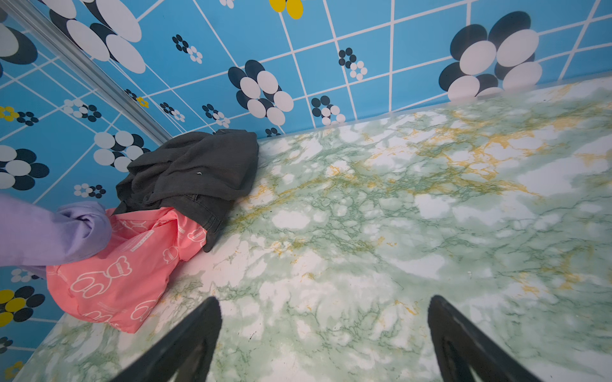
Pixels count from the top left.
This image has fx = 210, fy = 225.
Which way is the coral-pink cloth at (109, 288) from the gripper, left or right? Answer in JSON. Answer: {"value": "left"}
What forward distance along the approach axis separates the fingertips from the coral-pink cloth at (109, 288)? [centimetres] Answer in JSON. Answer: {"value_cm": 15.1}
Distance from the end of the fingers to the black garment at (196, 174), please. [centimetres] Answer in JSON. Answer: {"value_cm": 42.3}
